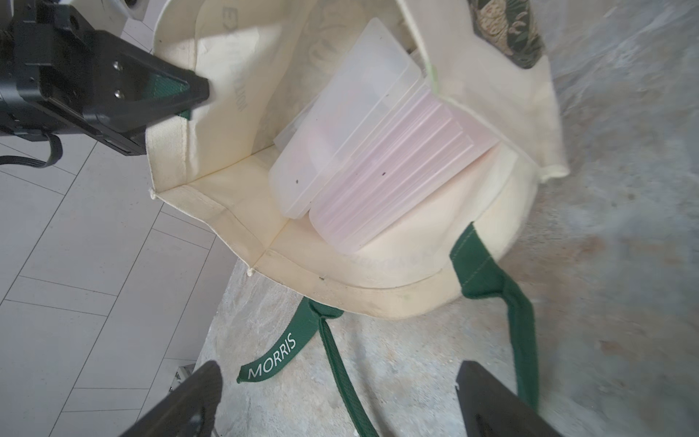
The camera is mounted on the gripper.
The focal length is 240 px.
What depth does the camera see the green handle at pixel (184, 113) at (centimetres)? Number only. 21.6
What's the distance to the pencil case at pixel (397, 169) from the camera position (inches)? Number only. 9.2
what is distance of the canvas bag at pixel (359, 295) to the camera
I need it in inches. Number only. 10.2
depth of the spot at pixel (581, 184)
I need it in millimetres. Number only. 187
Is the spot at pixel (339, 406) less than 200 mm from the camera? nope
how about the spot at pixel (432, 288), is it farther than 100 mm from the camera yep
